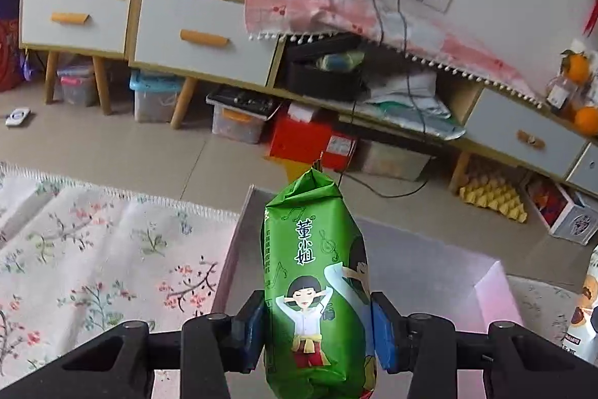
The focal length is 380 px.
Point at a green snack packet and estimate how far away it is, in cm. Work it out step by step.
Location: (316, 294)
Edges: (264, 288), (368, 285)
Apparent size = √((368 − 264)² + (288 − 285)²) = 104 px
Actual size ≈ 3.7 cm
Distance = focal length × actual size ÷ apparent size = 380 × 3.7 ÷ 104 = 13.5 cm
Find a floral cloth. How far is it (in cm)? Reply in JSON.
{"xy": [66, 274], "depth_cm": 23.2}
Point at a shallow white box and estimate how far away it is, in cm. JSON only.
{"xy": [423, 269], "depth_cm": 35.1}
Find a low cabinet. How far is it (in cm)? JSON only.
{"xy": [199, 34], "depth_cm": 80.3}
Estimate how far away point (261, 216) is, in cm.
30.5
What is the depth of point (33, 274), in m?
0.220
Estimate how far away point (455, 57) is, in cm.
87.9
